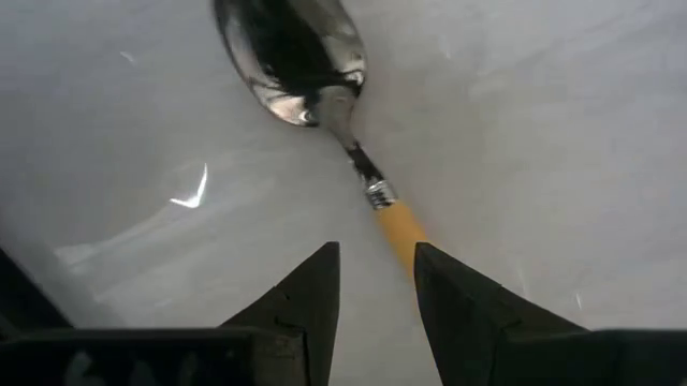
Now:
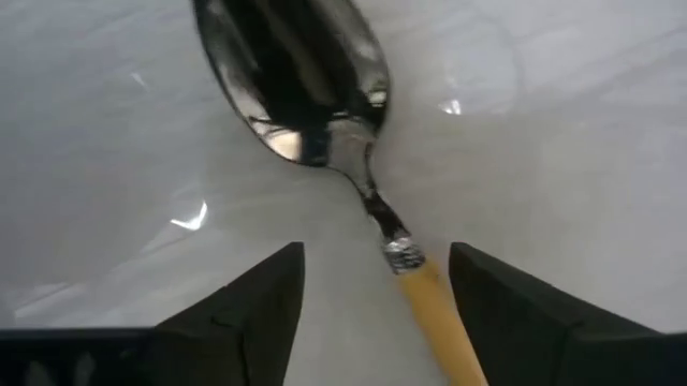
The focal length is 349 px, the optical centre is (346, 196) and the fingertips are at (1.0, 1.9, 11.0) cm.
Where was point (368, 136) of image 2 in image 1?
[351, 99]
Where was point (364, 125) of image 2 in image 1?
[348, 89]
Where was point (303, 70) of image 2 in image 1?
[298, 44]
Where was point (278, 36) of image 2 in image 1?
[278, 19]
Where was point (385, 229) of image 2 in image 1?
[364, 175]
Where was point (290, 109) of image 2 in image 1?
[287, 79]
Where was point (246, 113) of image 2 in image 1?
[251, 83]
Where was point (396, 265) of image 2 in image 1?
[375, 202]
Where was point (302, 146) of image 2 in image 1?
[297, 110]
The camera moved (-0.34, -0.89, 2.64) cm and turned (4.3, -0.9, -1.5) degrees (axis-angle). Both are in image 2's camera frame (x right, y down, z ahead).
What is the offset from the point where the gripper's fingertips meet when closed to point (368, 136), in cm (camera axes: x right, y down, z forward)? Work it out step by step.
Same point in image 1: (351, 99)
Lens distortion: small, but the parallax is too slight for a reliable depth
Depth ≈ 10.7 cm
Right of the camera = (x - centre x) · depth / focal length = (368 - 346) · 10.7 / 349 = 0.7 cm
Down from the camera = (y - centre y) · depth / focal length = (136 - 196) · 10.7 / 349 = -1.8 cm
From the fingertips = (right, down, depth) - fingertips = (0.7, -1.8, 10.7) - (1.0, 1.9, 11.0) = (-0.3, -3.7, -0.3) cm
Is that point where the fingertips would close? no
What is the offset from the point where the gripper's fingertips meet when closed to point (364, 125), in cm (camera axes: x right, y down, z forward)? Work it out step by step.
Same point in image 1: (348, 89)
Lens distortion: small
With the camera's turn undone = (348, 89) rotated by (-4.3, 0.9, 1.5) degrees = (356, 117)
Shift in x = 356 - 364 = -8 px, too small to triangulate
Depth ≈ 10.6 cm
Right of the camera = (x - centre x) · depth / focal length = (364 - 346) · 10.6 / 349 = 0.5 cm
Down from the camera = (y - centre y) · depth / focal length = (125 - 196) · 10.6 / 349 = -2.2 cm
From the fingertips = (right, down, depth) - fingertips = (0.5, -2.2, 10.6) - (1.0, 1.9, 11.0) = (-0.5, -4.1, -0.4) cm
Is that point where the fingertips would close? no
